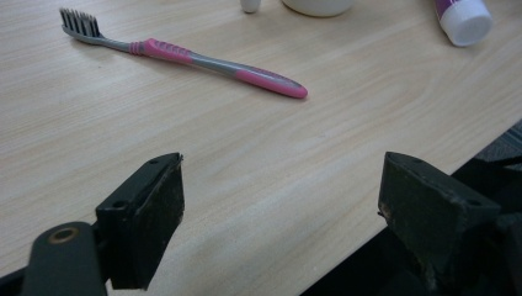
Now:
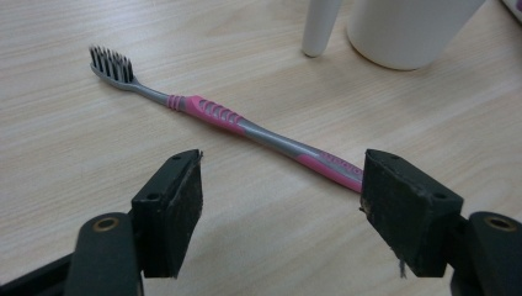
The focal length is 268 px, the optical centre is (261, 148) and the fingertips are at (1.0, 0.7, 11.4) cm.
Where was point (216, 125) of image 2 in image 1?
[170, 60]
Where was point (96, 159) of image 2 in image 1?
[71, 92]
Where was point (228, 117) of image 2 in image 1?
[178, 51]
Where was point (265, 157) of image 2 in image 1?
[212, 80]
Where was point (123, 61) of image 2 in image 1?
[89, 17]
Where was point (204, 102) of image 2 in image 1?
[158, 43]
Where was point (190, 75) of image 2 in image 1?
[148, 32]
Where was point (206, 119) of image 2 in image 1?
[161, 56]
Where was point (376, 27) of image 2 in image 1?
out of view
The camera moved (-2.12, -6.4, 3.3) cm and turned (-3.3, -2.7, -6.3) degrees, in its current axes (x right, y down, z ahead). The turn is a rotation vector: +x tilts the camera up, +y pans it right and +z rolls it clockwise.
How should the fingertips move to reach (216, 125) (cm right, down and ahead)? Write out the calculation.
In image 1: (170, 60)
Lens distortion: small
Corrected for the turn = (170, 60) rotated by (3.3, 2.7, 6.3) degrees = (193, 35)
Parallax in y = 35 - 125 = -90 px
Pixels from centre = 35 - 148 = -113 px
Depth = (focal length * move down - pixels from centre * move ahead) / parallax = (268 * (-6.4) - (-113) * 3.3) / (-90) = (-1715.2 - (-372.9)) / (-90) = -1342.3 / (-90) = 14.9 cm
Right of the camera = (x - centre x) * depth / focal length = (216 - 261) * 14.9 / 268 = -2.5 cm
Down from the camera = (y - centre y) * depth / focal length = (125 - 148) * 14.9 / 268 = -1.3 cm
From the fingertips = (right, down, depth) - fingertips = (-2.5, -1.3, 14.9) - (1.0, 0.7, 11.4) = (-3.5, -2.0, 3.5) cm
Would closing now pinch that exact spot? no
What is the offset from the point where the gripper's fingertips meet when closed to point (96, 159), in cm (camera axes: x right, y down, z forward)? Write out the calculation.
In image 1: (71, 92)
Lens distortion: small
Corrected for the turn = (71, 92) rotated by (3.3, 2.7, 6.3) degrees = (94, 58)
Parallax in y = 58 - 159 = -101 px
Pixels from centre = 58 - 148 = -90 px
Depth = (focal length * move down - pixels from centre * move ahead) / parallax = (268 * (-6.4) - (-90) * 3.3) / (-101) = (-1715.2 - (-297)) / (-101) = -1418.2 / (-101) = 14.0 cm
Right of the camera = (x - centre x) * depth / focal length = (96 - 261) * 14.0 / 268 = -8.6 cm
Down from the camera = (y - centre y) * depth / focal length = (159 - 148) * 14.0 / 268 = 0.6 cm
From the fingertips = (right, down, depth) - fingertips = (-8.6, 0.6, 14.0) - (1.0, 0.7, 11.4) = (-9.6, -0.1, 2.6) cm
Would closing now pinch that exact spot? no
